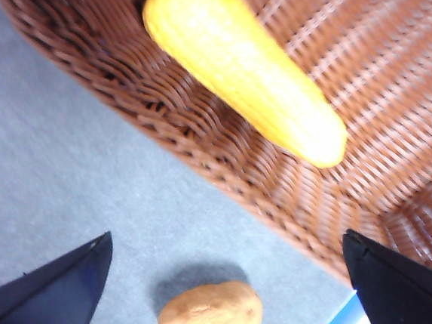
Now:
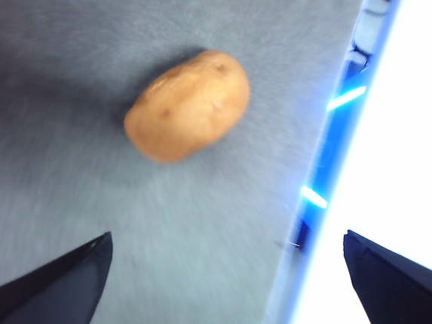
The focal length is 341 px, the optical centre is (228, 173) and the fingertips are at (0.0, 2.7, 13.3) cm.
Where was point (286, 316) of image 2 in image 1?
out of view
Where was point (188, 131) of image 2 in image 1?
out of view
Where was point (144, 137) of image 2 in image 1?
out of view
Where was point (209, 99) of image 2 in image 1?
out of view
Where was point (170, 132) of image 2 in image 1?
out of view
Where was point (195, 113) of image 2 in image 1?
out of view
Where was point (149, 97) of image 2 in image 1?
[190, 316]
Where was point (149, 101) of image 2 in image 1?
[189, 319]
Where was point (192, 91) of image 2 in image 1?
out of view
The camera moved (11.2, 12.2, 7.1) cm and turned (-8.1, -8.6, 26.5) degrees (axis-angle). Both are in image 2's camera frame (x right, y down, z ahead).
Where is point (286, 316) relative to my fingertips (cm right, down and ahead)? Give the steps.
In image 1: out of view, so can't triangulate
Estimated depth ≈ 30.0 cm
Right of the camera ≈ 5.1 cm
Down from the camera ≈ 12.4 cm
Offset = (right, down, depth) − fingertips = (5.1, 12.4, 30.0) − (0.0, 2.7, 13.3) = (5.1, 9.7, 16.7) cm
Between the fingers? no
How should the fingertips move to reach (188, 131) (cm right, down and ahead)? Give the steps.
In image 1: out of view, so can't triangulate
Estimated depth ≈ 23.1 cm
Right of the camera = (x − centre x) × depth ÷ focal length = (188 − 228) × 23.1 ÷ 341 = -2.7 cm
Down from the camera = (y − centre y) × depth ÷ focal length = (131 − 173) × 23.1 ÷ 341 = -2.8 cm
Offset = (right, down, depth) − fingertips = (-2.7, -2.8, 23.1) − (0.0, 2.7, 13.3) = (-2.7, -5.5, 9.8) cm
Between the fingers? no
